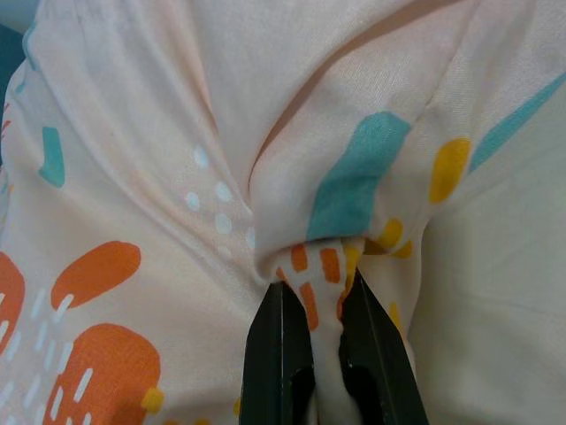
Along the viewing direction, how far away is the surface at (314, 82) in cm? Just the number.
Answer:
7.3
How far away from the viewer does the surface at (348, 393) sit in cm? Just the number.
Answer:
7.1
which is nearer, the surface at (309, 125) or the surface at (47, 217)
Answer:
surface at (309, 125)
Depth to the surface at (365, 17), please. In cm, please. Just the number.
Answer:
6.9
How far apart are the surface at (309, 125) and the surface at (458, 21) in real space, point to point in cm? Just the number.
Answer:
4.0
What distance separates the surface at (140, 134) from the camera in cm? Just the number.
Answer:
12.3
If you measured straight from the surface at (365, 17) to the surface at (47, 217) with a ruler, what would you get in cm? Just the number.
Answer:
13.8
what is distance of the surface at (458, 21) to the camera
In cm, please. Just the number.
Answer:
7.7
